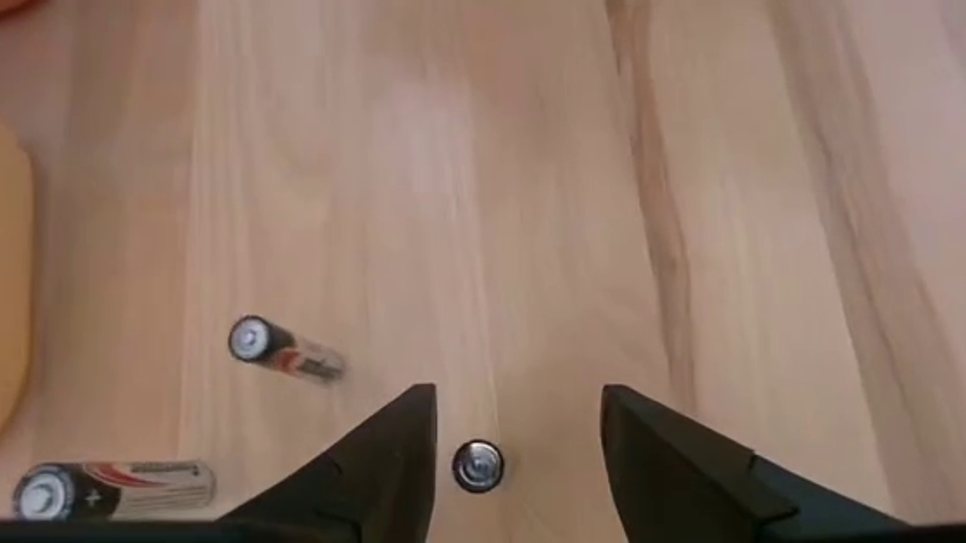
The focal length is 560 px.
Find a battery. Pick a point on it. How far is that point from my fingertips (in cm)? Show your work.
Where the fingertips would meet: at (526, 415), depth: about 11.0 cm
Battery: at (64, 491), depth: about 10.8 cm
Ahead = object depth - fingertip depth = 10.8 - 11.0 = -0.2 cm
Right of the fingertips: about -9.0 cm
Down from the fingertips: about 1.5 cm
Distance = sqrt(ahead^2 + right^2 + down^2) = sqrt((-0.2)^2 + (-9.0)^2 + 1.5^2) = 9.1 cm
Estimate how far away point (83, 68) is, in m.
0.196
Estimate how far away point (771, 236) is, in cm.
15.2
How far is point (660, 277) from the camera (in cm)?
15.3
